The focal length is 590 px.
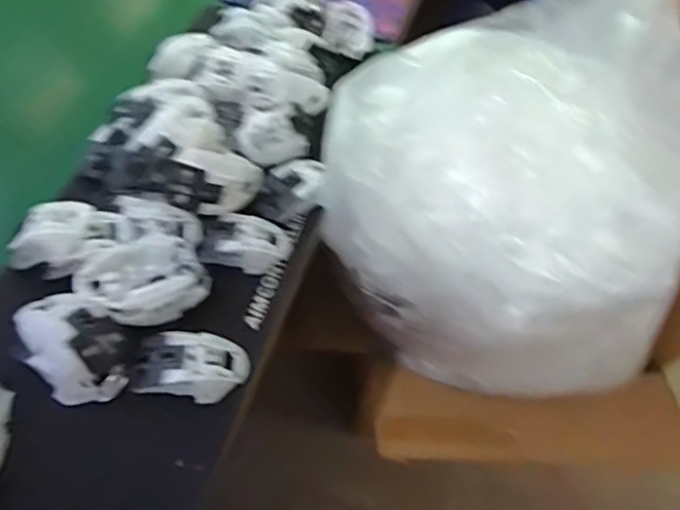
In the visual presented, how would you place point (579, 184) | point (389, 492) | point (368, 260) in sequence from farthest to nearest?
point (389, 492), point (368, 260), point (579, 184)

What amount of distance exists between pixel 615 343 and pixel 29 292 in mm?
750

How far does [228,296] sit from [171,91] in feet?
0.841

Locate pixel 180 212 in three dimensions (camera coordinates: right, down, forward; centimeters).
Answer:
(-17.7, -4.7, 64.9)

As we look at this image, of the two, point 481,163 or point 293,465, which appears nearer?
point 481,163

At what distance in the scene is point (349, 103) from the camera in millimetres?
663

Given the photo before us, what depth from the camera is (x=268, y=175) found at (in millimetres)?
695

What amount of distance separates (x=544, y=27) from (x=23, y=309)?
0.800 meters

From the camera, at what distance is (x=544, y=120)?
651mm

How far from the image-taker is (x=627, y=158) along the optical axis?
23.97 inches

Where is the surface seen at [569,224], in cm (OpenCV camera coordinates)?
(24.6, -3.3, 62.8)

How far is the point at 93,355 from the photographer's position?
54.5 cm

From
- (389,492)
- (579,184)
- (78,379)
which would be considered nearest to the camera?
(78,379)

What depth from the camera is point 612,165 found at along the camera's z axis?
0.616m

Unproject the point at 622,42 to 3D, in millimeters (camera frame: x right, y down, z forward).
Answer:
(327, -246, 677)

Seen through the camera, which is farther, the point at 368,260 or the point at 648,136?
the point at 368,260

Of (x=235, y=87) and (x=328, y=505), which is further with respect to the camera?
(x=328, y=505)

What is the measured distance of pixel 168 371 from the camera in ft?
1.833

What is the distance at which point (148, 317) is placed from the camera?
1.954 ft

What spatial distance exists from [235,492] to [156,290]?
809 millimetres

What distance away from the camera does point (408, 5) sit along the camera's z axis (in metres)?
1.002

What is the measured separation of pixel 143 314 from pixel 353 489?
2.672 feet
